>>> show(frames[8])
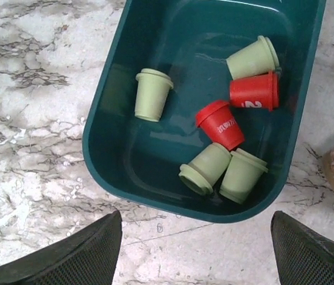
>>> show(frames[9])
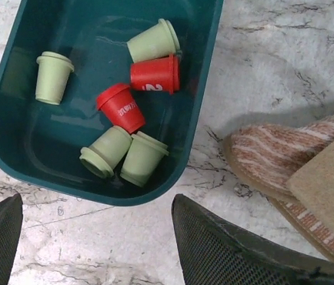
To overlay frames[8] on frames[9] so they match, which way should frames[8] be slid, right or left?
left
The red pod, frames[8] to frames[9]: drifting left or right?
left
